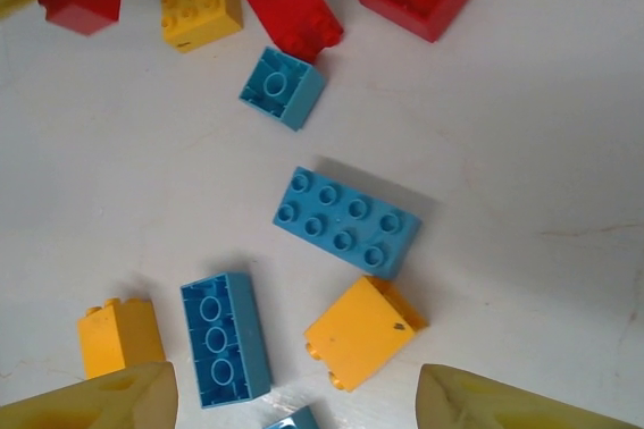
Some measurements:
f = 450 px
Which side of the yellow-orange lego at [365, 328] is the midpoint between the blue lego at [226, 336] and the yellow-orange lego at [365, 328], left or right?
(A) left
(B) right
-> A
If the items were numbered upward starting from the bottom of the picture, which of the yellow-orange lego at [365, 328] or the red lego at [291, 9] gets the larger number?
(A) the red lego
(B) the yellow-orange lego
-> A
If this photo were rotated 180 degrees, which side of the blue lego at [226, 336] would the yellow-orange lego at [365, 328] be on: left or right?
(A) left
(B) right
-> A
